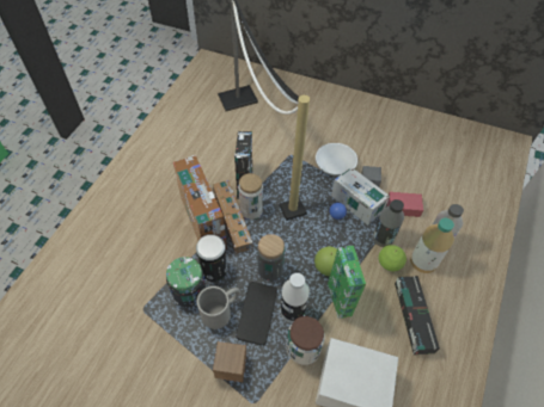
From where this photo was taken, how far away is pixel (127, 273)? Give it in centimetres. Leave out the unit.
115.6
Depth estimate for the can at (212, 257), please. Give it in centimetres. Leave out the unit.
105.2
In the actual world, the can at (212, 257) is how far from the box at (199, 199)? Give it in centimetres. Leave out the unit.
14.3
Given the box at (199, 199) and pixel (329, 165), return the one closer to the camera.
box at (199, 199)
